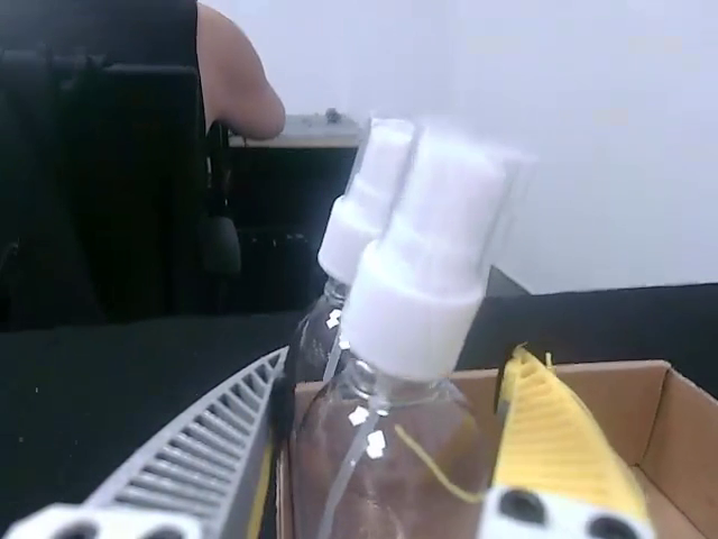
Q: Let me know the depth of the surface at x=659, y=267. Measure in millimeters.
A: It's about 847 mm away.
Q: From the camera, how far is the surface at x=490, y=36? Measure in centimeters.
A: Maybe 131.6 cm.
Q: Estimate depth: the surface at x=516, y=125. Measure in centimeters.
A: Around 122.8 cm.
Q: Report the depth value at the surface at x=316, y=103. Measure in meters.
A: The surface at x=316, y=103 sits about 1.636 m away.
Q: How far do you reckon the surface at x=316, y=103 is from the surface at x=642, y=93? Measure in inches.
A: ~39.2 in
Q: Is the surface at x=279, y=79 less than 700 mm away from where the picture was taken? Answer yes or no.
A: no
